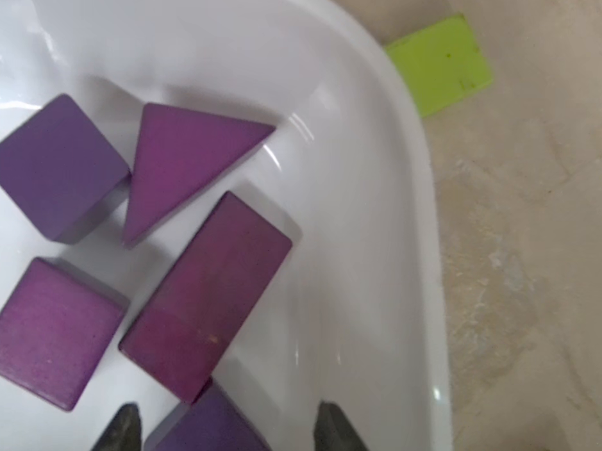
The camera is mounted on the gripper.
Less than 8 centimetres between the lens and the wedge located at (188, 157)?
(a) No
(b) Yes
a
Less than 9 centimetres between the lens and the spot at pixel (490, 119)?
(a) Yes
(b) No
b
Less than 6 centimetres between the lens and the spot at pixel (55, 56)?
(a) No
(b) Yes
a
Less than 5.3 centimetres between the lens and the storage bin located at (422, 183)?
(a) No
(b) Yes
a
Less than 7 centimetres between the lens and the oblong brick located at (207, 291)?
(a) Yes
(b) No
b
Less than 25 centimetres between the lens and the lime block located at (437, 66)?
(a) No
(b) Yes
b
